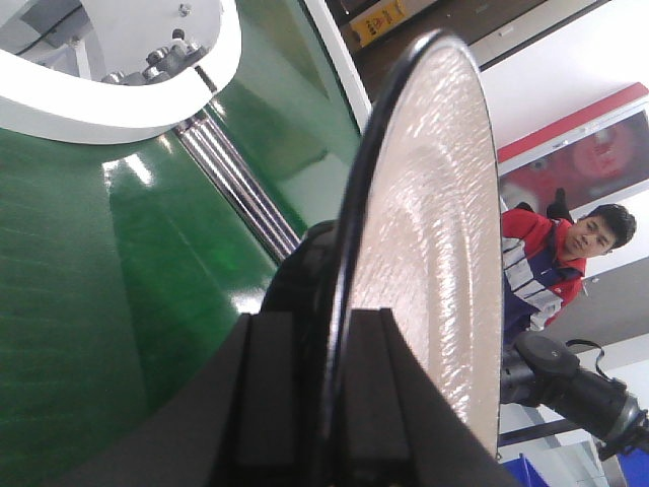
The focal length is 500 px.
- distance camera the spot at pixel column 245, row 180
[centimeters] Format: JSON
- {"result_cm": 63.2}
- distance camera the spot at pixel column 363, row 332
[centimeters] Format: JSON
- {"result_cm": 10.0}
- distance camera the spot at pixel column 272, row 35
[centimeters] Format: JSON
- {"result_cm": 103.4}
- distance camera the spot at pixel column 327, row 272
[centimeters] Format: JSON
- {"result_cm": 9.8}
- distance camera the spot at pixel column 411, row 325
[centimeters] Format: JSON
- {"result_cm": 21.8}
